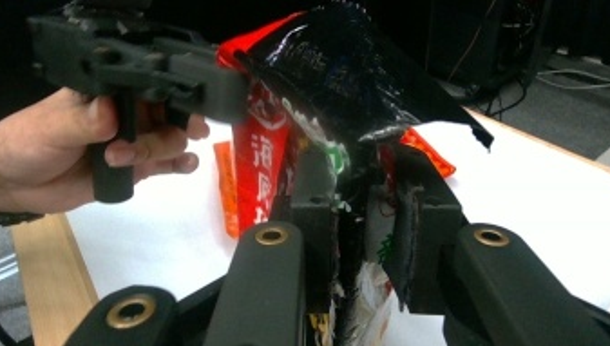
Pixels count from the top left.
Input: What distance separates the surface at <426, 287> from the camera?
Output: 0.080 m.
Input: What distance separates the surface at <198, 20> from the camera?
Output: 1.279 m.
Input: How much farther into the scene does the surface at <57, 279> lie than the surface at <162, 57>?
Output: 0.234 m.
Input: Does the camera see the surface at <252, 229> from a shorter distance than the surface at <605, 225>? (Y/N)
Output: Y.
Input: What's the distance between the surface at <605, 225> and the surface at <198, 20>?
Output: 1.239 m.
